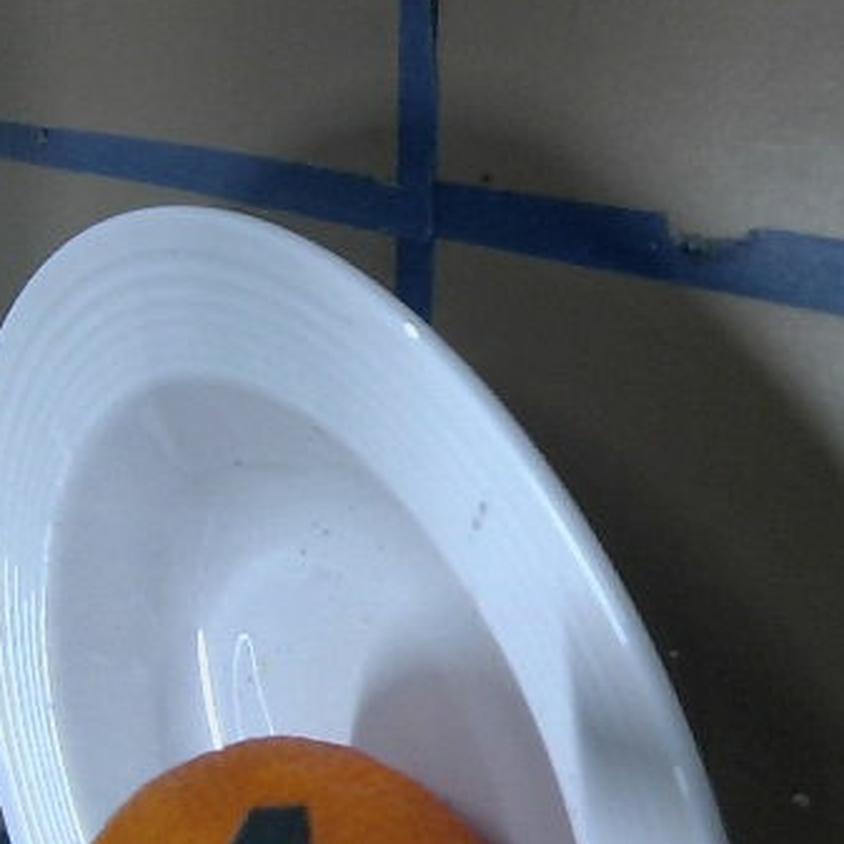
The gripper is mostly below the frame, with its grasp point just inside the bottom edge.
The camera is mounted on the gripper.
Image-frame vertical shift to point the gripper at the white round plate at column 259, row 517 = up
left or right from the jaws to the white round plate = left
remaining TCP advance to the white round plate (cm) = 7.3
